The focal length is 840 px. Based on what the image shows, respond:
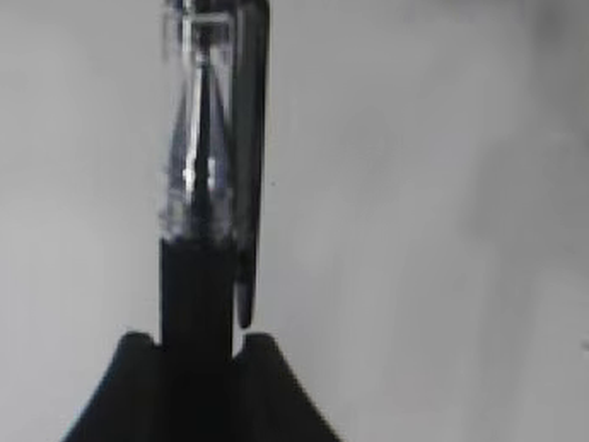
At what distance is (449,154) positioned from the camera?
0.206 metres

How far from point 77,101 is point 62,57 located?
1.1cm

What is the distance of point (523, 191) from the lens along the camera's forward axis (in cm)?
20.8

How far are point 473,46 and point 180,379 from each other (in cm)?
12.6

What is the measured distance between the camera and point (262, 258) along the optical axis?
0.687ft

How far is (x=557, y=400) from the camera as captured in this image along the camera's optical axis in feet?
0.714

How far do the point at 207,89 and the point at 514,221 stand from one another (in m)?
0.130

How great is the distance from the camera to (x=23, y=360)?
211mm

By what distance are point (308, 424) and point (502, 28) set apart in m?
0.135

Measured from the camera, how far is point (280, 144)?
20.4 cm

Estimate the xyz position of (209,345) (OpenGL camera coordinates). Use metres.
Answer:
(-0.011, -0.016, -0.105)

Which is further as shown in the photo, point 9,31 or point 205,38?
point 9,31

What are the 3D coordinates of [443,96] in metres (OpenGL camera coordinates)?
(0.035, 0.030, -0.203)

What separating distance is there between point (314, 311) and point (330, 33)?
0.068 metres

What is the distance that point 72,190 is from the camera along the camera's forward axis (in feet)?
0.668

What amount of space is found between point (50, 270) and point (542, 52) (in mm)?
129

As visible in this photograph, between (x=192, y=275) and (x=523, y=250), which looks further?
(x=523, y=250)

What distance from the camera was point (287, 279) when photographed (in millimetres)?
210

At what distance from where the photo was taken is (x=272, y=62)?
20.0 cm

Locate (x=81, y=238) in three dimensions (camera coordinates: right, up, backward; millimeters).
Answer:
(-53, -4, -206)

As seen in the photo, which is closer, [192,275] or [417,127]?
[192,275]
